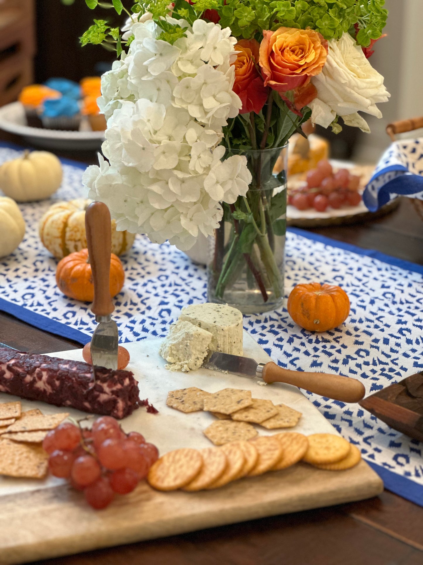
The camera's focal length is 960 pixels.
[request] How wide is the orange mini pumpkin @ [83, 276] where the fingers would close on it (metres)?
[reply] 0.075m
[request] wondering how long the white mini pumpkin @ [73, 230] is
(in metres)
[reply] 0.113m
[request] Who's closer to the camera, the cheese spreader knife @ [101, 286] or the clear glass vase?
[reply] The cheese spreader knife
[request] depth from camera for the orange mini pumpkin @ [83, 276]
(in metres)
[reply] 1.047m
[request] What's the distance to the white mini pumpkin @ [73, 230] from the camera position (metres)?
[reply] 1.139m
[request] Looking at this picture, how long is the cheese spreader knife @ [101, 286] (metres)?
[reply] 0.144m
